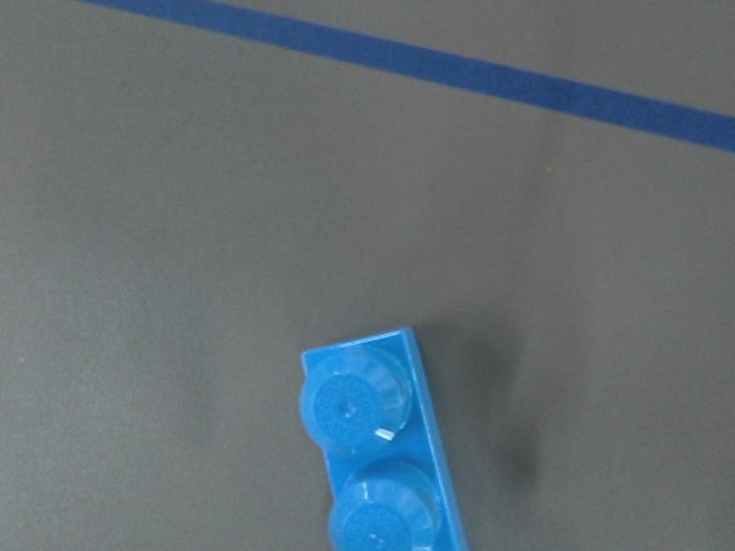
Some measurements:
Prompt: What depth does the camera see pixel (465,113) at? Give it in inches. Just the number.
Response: 7.3

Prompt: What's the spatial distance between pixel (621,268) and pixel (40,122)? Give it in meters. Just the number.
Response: 0.202

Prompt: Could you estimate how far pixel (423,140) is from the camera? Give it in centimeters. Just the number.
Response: 18.9

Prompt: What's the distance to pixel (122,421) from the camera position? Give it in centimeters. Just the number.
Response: 20.6

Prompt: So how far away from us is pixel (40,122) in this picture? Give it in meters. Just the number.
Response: 0.214

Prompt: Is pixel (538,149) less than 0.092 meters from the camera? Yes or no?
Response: no

